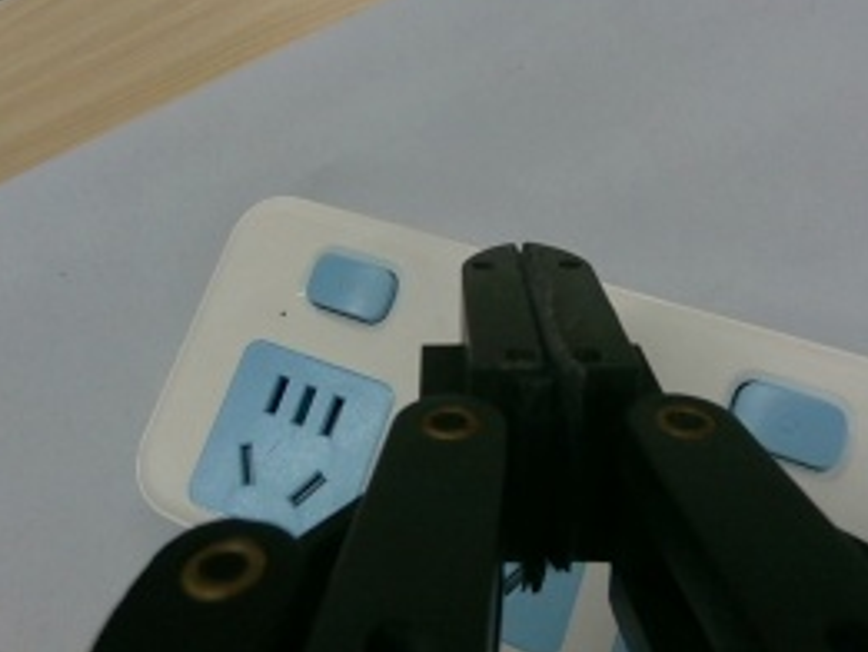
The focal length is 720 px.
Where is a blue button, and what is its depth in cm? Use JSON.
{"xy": [350, 287], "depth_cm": 14.4}
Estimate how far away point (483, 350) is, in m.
0.082
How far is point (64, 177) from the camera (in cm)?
20.7
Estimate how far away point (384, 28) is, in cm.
20.3
